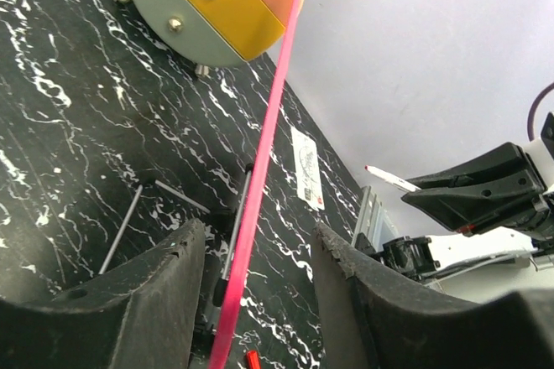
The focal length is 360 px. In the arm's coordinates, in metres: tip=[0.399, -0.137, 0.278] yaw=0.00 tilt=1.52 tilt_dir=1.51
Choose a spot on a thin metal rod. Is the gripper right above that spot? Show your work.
Thin metal rod: pixel (133, 205)
Going straight down, the gripper lands at: (249, 228)
Gap right in the picture: about 0.067 m (measured in the arm's xy plane; from this camera angle, the point appears left of the landing spot)
Gap up in the picture: about 0.147 m
Picture right, in the arm's axes = (cos(yaw), sin(yaw)) = (cos(0.00), sin(0.00)) = (1.000, 0.000)
Picture up, in the arm's axes = (-sin(yaw), cos(yaw)) = (0.000, 1.000)
Move = gap right * picture right + gap up * picture up = 0.067 * (1.000, 0.000) + 0.147 * (0.000, 1.000) = (0.067, 0.147) m
Goal = tip + move = (0.399, -0.137) + (0.067, 0.147) = (0.466, 0.010) m
Length of the move = sqrt(0.067^2 + 0.147^2) = 0.162 m
Lined up (within 0.02 m)? 0.162 >= 0.02, so no
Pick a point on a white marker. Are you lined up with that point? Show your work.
White marker: pixel (397, 182)
Going straight down, the gripper lands at: (249, 228)
Gap right in the picture: about 0.232 m
Gap up in the picture: about 0.147 m
Picture right, in the arm's axes = (cos(yaw), sin(yaw)) = (cos(0.00), sin(0.00)) = (1.000, 0.000)
Picture up, in the arm's axes = (-sin(yaw), cos(yaw)) = (0.000, 1.000)
Move = gap right * picture right + gap up * picture up = 0.232 * (1.000, 0.000) + 0.147 * (0.000, 1.000) = (0.232, 0.147) m
Goal = tip + move = (0.399, -0.137) + (0.232, 0.147) = (0.631, 0.010) m
Length of the move = sqrt(0.232^2 + 0.147^2) = 0.275 m
Lined up (within 0.02 m)? 0.275 >= 0.02, so no
